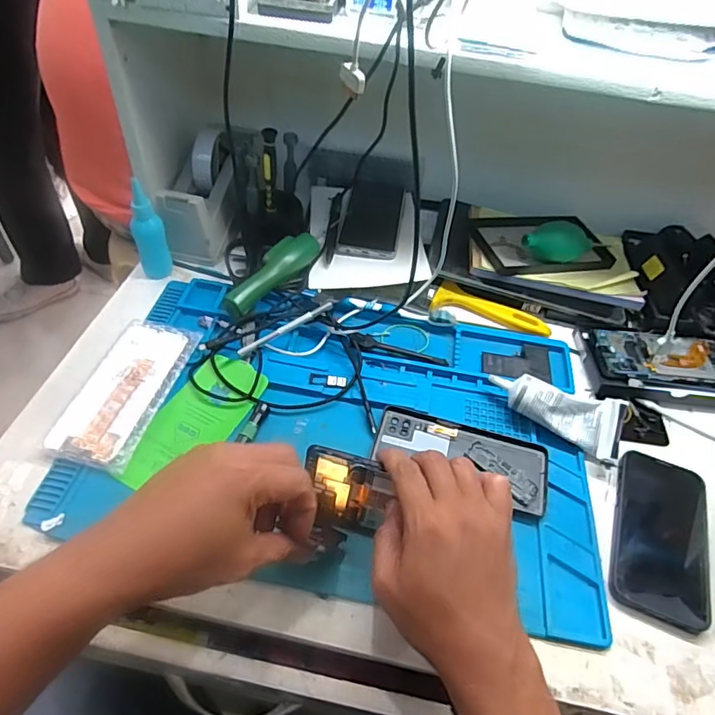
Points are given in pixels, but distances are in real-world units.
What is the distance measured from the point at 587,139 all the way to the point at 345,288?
420mm

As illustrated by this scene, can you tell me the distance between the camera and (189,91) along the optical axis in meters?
0.61

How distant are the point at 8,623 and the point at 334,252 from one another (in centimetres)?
47.6

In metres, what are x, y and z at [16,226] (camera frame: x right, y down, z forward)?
(-0.963, -0.371, 1.430)

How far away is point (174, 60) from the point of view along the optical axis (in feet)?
1.89

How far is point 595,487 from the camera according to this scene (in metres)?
0.48

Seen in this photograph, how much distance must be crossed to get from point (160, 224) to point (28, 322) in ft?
4.19

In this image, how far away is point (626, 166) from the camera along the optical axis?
2.303ft

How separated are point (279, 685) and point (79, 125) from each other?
1007 mm

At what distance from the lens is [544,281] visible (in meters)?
0.61

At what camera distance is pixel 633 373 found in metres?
0.56

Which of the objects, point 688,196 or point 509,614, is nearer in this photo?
point 509,614

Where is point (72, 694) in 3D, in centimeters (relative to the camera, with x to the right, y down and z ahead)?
(-28.1, 33.2, 49.8)

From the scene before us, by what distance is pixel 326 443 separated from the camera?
0.48m

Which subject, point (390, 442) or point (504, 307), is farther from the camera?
point (504, 307)

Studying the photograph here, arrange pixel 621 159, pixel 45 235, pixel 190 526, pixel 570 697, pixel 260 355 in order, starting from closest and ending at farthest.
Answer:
pixel 190 526 → pixel 570 697 → pixel 260 355 → pixel 621 159 → pixel 45 235

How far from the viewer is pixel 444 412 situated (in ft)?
1.70

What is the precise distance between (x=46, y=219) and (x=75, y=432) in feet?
4.12

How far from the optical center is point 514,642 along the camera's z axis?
31.5 cm

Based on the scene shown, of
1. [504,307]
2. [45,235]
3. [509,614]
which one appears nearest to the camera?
[509,614]

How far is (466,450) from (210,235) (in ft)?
1.30

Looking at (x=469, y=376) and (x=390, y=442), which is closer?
(x=390, y=442)

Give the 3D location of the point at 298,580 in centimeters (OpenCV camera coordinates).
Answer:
(-4.7, 17.8, 40.5)
